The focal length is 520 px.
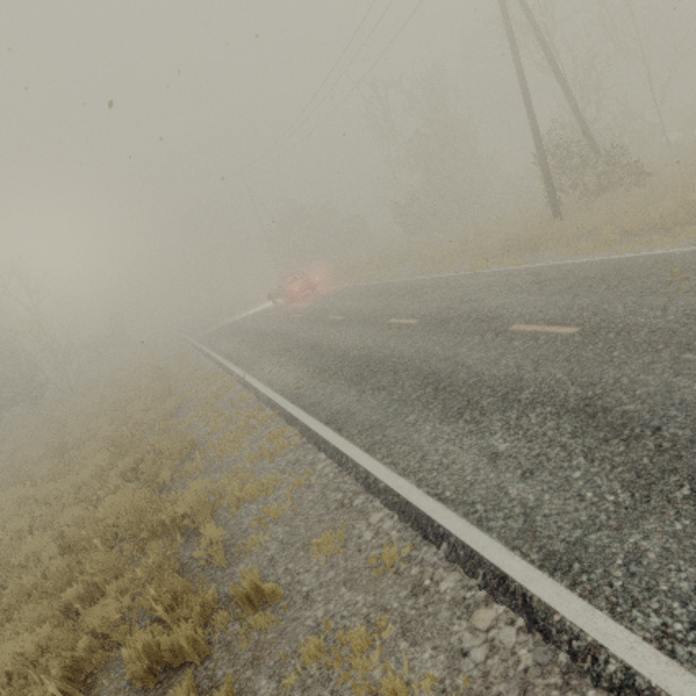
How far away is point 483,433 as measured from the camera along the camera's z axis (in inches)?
248

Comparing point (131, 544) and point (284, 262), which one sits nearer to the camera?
point (131, 544)

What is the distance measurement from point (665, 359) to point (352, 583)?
4143 millimetres

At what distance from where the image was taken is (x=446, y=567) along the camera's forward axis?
4863 millimetres

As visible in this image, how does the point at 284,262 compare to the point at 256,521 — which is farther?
the point at 284,262

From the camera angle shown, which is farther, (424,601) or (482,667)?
(424,601)

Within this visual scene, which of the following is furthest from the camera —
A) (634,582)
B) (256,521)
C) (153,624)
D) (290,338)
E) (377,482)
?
(290,338)

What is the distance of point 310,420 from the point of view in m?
9.56

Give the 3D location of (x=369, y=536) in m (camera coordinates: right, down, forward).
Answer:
(0.22, 1.94, 5.83)

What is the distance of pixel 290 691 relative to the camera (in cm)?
443

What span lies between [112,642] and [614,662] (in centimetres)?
503

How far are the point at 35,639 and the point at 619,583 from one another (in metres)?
5.99

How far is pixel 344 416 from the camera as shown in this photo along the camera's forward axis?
29.2 feet

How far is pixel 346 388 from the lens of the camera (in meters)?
10.1

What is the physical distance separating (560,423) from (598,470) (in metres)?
0.98

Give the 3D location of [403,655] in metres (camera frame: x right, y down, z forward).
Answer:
(0.41, 2.20, 4.15)

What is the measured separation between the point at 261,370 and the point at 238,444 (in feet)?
16.1

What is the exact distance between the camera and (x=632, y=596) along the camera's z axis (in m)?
3.62

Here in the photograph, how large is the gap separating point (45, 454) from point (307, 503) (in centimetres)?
1237

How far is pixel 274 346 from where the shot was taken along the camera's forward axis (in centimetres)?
1777

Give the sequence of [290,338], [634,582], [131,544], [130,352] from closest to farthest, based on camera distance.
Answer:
[634,582] → [131,544] → [290,338] → [130,352]

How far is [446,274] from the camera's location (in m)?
17.4
